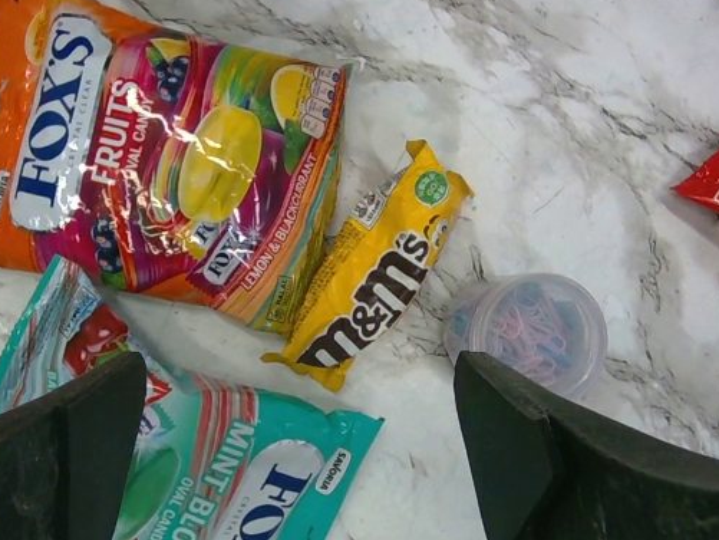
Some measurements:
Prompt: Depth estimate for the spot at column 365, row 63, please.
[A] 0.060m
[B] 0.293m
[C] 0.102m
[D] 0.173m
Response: B

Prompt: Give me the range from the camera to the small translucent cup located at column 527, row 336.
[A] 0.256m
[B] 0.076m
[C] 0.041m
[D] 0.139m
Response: A

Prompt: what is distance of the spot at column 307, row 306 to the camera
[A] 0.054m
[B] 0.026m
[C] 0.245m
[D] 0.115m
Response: C

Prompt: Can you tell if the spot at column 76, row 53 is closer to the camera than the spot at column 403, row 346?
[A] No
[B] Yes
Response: B

